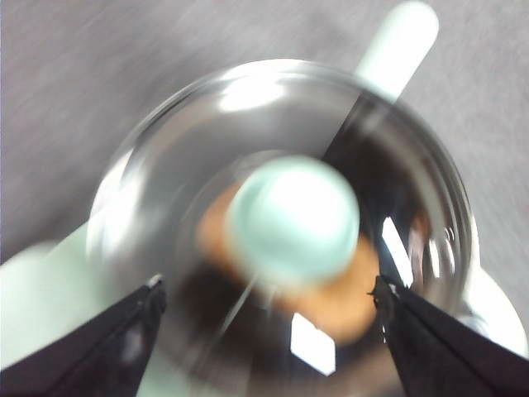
(1) how about the lid at (324, 119), up or down from the gripper's centerline in the gripper cam?
Solution: up
(2) Along the approach direction, how far is the lid at (324, 119) past the fingertips, in millimetres? Number only.
Solution: 94
(3) Which way is the lid at (324, 119) from the fingertips, left or right, and how far, in millimetres?
Solution: right 27
